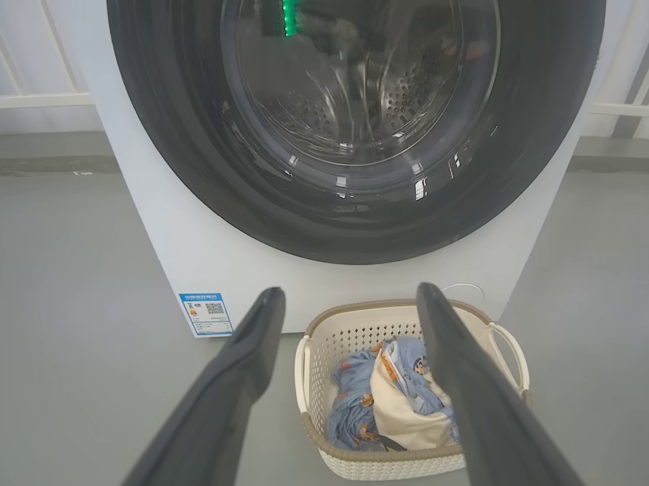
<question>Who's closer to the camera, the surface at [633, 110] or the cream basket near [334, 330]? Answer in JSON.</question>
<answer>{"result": "cream basket near [334, 330]"}</answer>
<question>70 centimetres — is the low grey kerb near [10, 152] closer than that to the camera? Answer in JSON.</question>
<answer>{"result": false}</answer>
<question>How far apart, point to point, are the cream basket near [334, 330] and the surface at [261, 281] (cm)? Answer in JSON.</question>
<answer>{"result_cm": 14.2}</answer>
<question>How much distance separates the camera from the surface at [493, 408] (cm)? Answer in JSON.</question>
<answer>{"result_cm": 6.0}</answer>
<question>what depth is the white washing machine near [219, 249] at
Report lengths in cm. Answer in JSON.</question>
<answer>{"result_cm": 50.8}</answer>
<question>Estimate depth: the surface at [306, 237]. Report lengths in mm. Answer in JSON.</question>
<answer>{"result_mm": 457}</answer>
